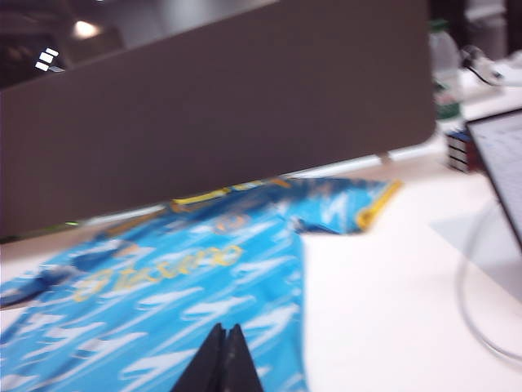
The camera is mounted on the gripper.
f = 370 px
Sideways adjustment for the laptop at (502, 163), in centimetres?
Right by 23.9 centimeters.
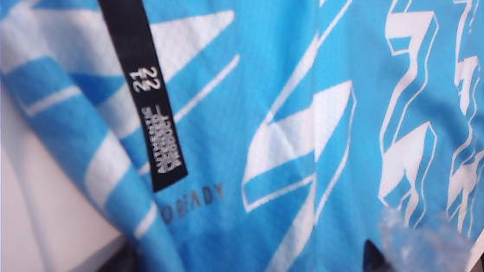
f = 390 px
Sideways adjustment for the jersey at (286, 64), in centimetres?
Right by 0.9 centimeters.
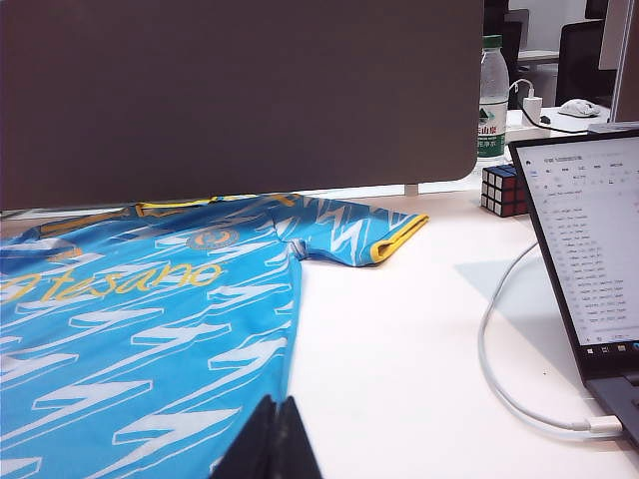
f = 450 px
Sideways adjustment for the jersey at (131, 330), in centimetres?
Left by 18.9 centimeters.
